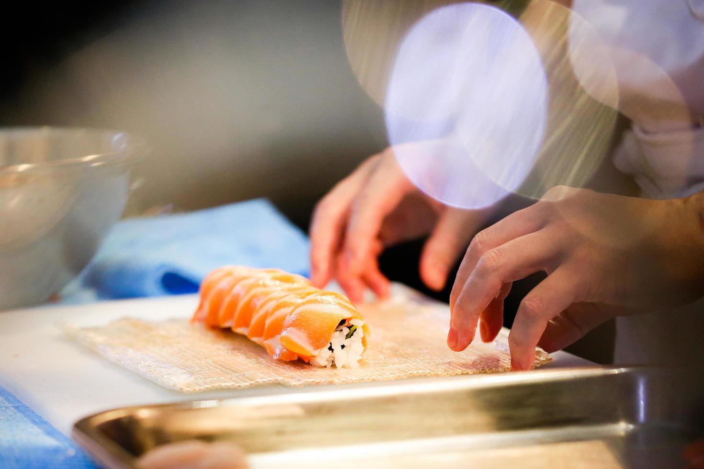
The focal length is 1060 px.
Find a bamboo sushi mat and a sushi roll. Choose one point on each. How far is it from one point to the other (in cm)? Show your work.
Bamboo sushi mat: pixel (250, 365), depth ≈ 60.6 cm
Sushi roll: pixel (283, 315), depth ≈ 62.0 cm
Gap across the image ≈ 3.3 cm
Depth gap = 62.0 - 60.6 = 1.4 cm
Straight-line distance = √(gap across the image² + depth gap²) = √(3.3² + 1.4²) = 3.6 cm
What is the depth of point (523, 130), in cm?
80.4
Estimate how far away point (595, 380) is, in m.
0.554
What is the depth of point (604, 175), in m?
0.748
